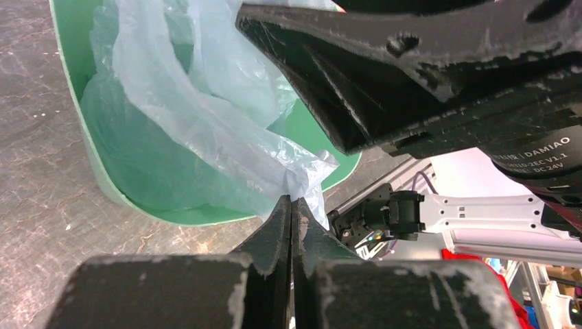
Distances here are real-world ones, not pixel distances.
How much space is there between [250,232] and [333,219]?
17.9 cm

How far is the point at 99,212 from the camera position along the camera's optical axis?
1.166 ft

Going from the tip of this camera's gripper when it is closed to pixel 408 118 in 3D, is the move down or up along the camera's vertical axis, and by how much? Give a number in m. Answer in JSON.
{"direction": "up", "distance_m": 0.036}

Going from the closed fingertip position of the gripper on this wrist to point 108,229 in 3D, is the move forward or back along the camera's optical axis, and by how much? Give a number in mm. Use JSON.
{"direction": "forward", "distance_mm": 210}

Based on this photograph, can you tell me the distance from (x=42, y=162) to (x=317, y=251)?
0.38 metres

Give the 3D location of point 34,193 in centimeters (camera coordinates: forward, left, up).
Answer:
(32.2, 28.7, -3.1)

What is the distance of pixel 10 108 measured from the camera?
0.32 m

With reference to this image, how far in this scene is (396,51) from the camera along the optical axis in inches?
3.47

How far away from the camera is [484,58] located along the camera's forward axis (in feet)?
0.23

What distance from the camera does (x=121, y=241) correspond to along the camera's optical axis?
366 millimetres

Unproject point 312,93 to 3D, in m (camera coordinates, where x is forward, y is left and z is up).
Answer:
(0.137, -0.008, 0.033)

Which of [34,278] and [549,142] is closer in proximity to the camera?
[549,142]

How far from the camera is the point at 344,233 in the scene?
22.83 inches

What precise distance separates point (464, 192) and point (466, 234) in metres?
0.12

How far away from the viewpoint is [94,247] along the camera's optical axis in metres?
0.35

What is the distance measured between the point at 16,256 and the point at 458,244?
0.83m

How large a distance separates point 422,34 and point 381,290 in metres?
0.08

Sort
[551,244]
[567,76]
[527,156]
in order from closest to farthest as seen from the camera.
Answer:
[567,76], [527,156], [551,244]

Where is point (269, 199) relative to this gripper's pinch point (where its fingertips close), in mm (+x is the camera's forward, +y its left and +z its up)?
(22, 13, -1)

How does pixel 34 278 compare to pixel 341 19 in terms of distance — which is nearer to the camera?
pixel 341 19

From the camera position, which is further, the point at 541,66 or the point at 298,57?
the point at 298,57

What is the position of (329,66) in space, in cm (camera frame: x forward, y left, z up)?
(12.0, -1.4, 4.0)

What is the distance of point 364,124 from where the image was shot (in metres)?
0.12

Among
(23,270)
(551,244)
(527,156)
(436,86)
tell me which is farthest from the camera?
(551,244)

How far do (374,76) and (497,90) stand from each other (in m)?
0.05

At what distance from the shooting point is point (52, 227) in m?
0.33

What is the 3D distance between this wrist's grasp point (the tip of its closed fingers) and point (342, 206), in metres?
0.47
